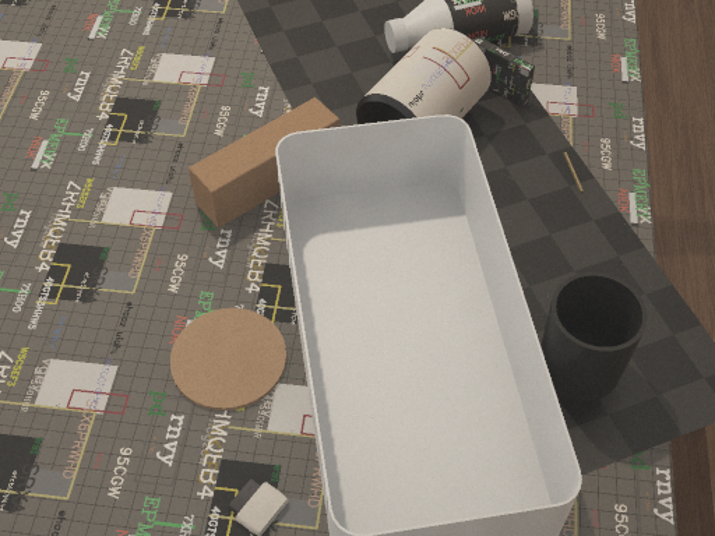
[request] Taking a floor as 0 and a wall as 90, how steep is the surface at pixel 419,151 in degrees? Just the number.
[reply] 90
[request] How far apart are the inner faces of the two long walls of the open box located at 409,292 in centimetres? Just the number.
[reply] 15
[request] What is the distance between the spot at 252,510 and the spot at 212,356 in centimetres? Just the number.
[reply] 13
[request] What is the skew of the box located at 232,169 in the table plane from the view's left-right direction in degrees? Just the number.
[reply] 39
